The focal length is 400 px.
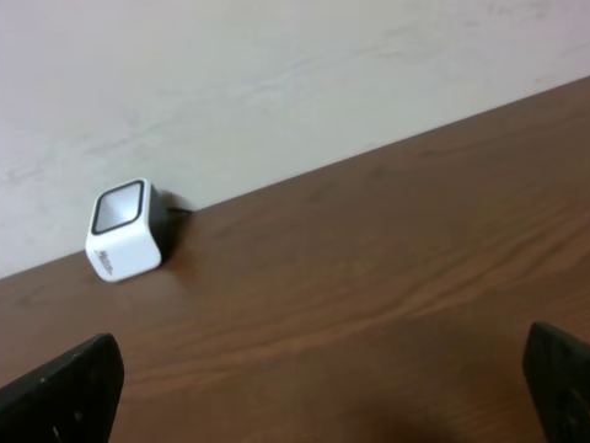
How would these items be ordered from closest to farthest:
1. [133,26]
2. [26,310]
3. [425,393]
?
[425,393]
[133,26]
[26,310]

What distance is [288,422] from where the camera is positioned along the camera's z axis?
10.65 inches

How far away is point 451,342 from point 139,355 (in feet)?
0.935

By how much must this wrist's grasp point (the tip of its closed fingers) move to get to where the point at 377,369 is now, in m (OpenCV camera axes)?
(0.054, 0.070, 0.183)

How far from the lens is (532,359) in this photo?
8.9 cm

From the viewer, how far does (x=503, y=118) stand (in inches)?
20.43

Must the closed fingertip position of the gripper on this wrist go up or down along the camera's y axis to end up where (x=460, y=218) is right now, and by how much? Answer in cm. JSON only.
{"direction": "up", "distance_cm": 3.7}

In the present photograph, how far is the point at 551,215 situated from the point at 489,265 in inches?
3.16

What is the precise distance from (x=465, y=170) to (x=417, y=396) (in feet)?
0.938

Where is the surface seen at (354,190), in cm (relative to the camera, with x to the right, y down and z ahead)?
(7.6, -3.9, 50.1)

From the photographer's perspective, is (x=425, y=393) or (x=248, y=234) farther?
(x=248, y=234)

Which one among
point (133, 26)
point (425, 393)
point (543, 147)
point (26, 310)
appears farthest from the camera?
point (26, 310)

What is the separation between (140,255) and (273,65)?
293 millimetres

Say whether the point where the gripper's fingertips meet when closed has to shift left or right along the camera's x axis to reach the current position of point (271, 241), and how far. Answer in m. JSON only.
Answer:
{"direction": "left", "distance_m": 0.032}

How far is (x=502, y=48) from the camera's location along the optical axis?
51.0 cm

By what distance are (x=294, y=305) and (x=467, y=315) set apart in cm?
14.9

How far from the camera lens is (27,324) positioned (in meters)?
0.516

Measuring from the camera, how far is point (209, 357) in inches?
13.79

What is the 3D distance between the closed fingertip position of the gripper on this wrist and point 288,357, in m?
0.235

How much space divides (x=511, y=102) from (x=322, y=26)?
287mm

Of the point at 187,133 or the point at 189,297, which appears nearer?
the point at 189,297

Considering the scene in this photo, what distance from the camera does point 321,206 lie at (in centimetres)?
49.8

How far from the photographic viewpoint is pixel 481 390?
238 millimetres

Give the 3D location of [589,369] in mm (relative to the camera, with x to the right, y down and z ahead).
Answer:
(55, 28, 71)

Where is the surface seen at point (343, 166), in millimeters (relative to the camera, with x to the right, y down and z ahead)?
(70, -78, 567)

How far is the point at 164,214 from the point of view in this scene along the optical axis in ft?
1.901
